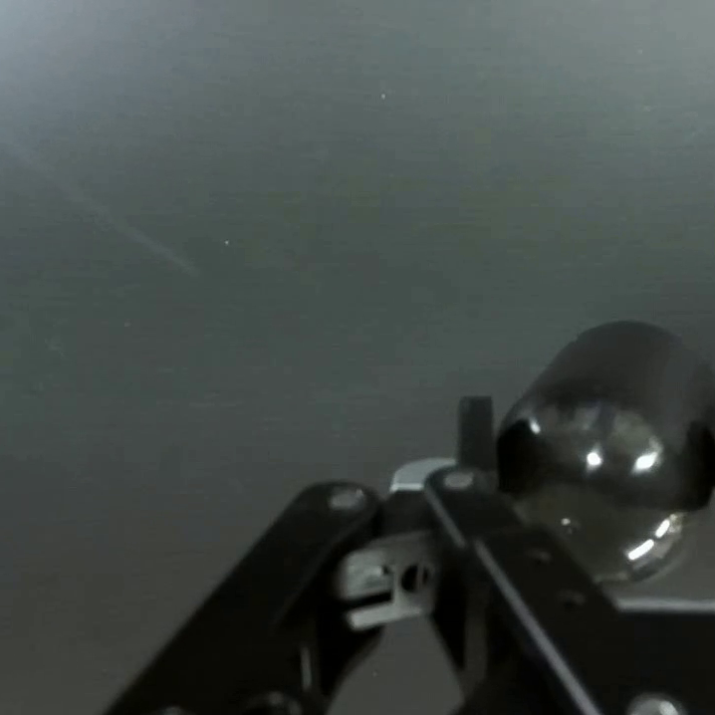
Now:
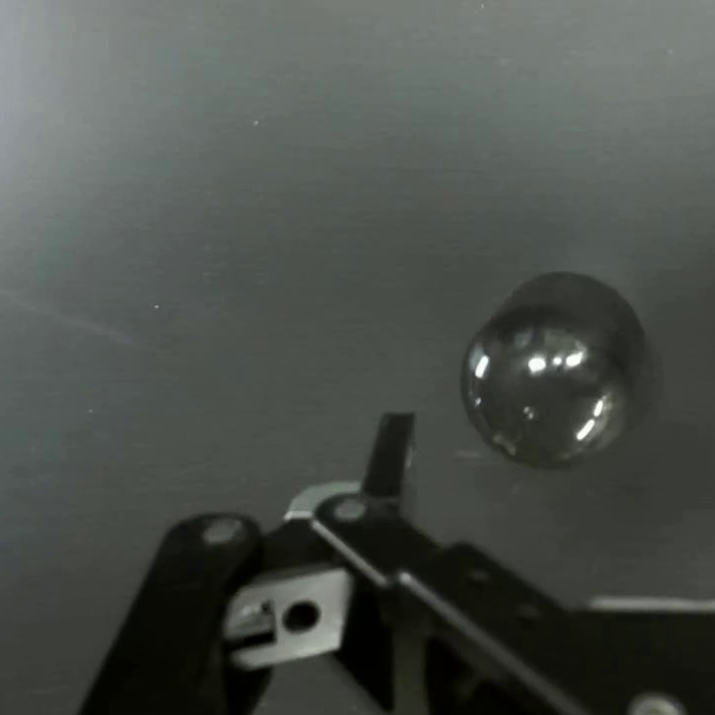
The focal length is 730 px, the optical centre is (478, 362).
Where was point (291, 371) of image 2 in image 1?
[347, 339]
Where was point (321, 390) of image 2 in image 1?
[372, 364]
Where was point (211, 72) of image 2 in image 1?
[352, 38]
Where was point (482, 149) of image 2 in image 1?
[598, 184]
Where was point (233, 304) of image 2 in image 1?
[308, 261]
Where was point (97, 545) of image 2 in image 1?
[97, 452]
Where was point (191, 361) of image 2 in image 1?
[248, 304]
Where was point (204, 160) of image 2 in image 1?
[319, 119]
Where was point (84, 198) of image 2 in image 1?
[183, 121]
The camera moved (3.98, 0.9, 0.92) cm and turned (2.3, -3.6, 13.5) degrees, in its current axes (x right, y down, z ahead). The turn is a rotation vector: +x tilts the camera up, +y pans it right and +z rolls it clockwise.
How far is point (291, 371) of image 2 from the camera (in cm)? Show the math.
Same point in image 1: (347, 339)
Lens distortion: small
Without the rotation = (347, 339) rotated by (-2.3, 3.6, -13.5) degrees = (395, 394)
Parallax in x = 395 - 291 = 104 px
Pixels from centre = 395 - 478 = -83 px
Depth = (focal length * move right - pixels from centre * move ahead) / parallax = (730 * 3.98 - (-83) * 0.92) / 104 = (2905.4 - (-76.36)) / 104 = 2981.76 / 104 = 28.7 cm
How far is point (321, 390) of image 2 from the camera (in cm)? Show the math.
Same point in image 1: (372, 364)
Lens distortion: small
Without the rotation = (372, 364) rotated by (-2.3, 3.6, -13.5) degrees = (425, 412)
Parallax in x = 425 - 321 = 104 px
Pixels from centre = 425 - 478 = -53 px
Depth = (focal length * move right - pixels from centre * move ahead) / parallax = (730 * 3.98 - (-53) * 0.92) / 104 = (2905.4 - (-48.76)) / 104 = 2954.16 / 104 = 28.4 cm
